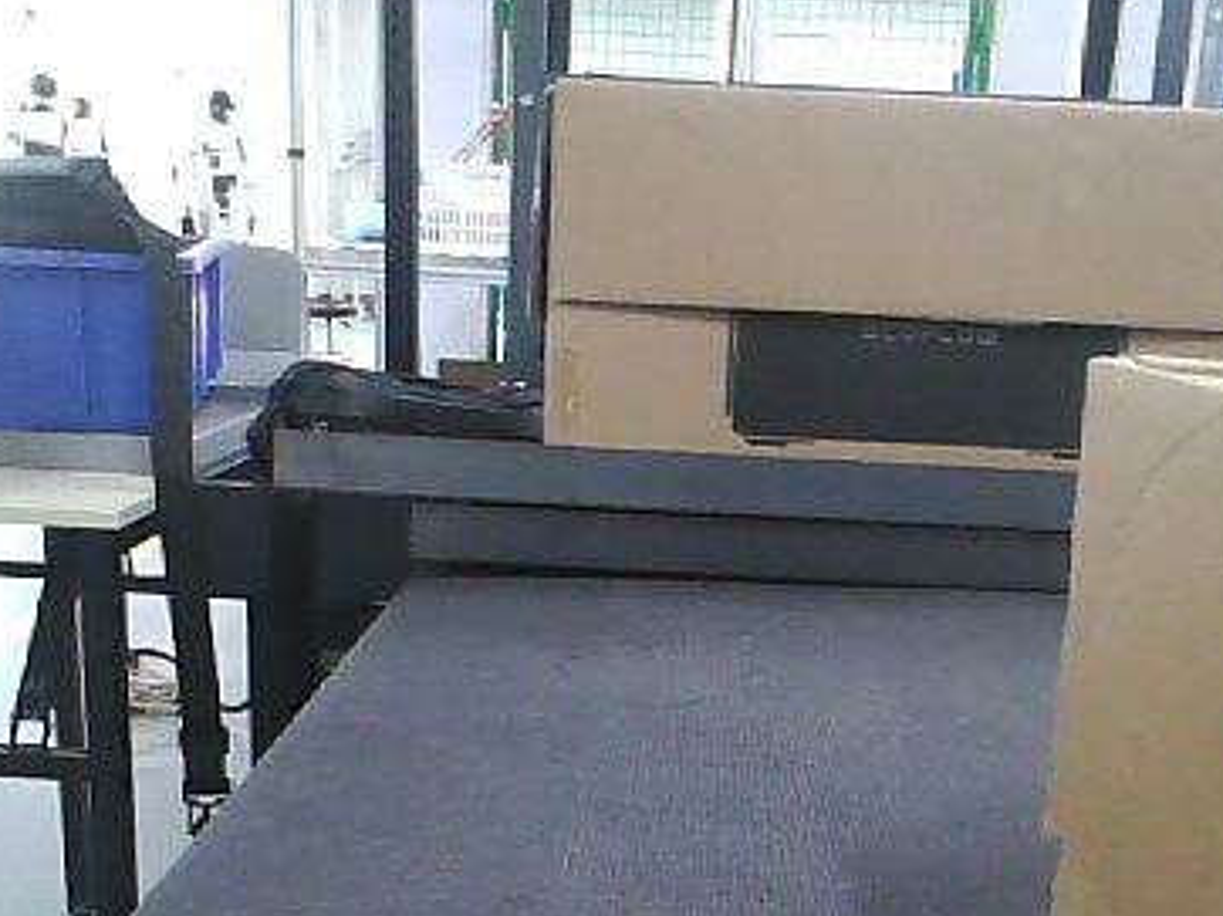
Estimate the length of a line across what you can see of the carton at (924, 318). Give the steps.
Real size ~ 23.1 cm
Edges: (918, 458), (935, 97)
Apparent size = sqrt((935 - 918)**2 + (458 - 97)**2) = 361 px
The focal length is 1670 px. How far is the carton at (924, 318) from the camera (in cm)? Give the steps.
Depth = focal length * real size / apparent size = 1670 * 23.1 / 361 = 106.9 cm
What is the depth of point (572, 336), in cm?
110.6
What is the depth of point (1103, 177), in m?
1.11
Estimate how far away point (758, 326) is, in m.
1.11
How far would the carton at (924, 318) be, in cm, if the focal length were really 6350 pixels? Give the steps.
Depth = focal length * real size / apparent size = 6350 * 23.1 / 361 = 406.3 cm
